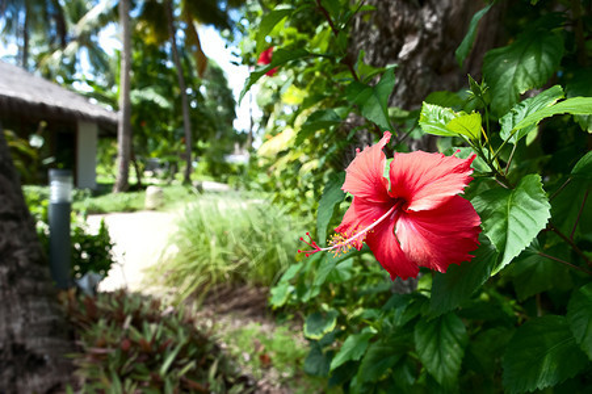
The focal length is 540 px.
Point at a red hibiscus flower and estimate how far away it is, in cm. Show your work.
Pixel: (408, 210)
Edge pixels: (301, 238), (479, 221)
Size in the image = √((479 - 301)² + (238 - 221)²) = 179 px
Actual size ≈ 14.3 cm
Depth = focal length × actual size / size in the image = 540 × 14.3 / 179 = 43.1 cm
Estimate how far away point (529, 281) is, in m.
0.593
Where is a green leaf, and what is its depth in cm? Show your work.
Pixel: (513, 217)
Edge pixels: (492, 273), (533, 174)
Size in the image = √((533 - 492)² + (273 - 174)²) = 107 px
Actual size ≈ 8.4 cm
Depth = focal length × actual size / size in the image = 540 × 8.4 / 107 = 42.4 cm
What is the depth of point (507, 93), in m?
0.519
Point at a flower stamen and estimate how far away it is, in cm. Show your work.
Pixel: (345, 238)
Edge pixels: (305, 255), (399, 205)
Size in the image = √((399 - 305)² + (255 - 205)²) = 106 px
Actual size ≈ 9.0 cm
Depth = focal length × actual size / size in the image = 540 × 9.0 / 106 = 45.8 cm
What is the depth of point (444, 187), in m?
0.413
